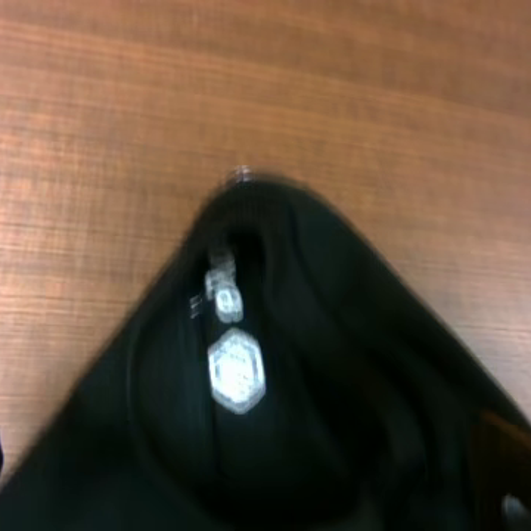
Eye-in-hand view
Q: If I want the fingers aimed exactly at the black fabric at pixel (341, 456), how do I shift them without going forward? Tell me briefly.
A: Slide 0.034 m right and 0.049 m down.
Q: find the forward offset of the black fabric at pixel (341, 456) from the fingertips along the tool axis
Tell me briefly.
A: 0.039 m from the fingertips.
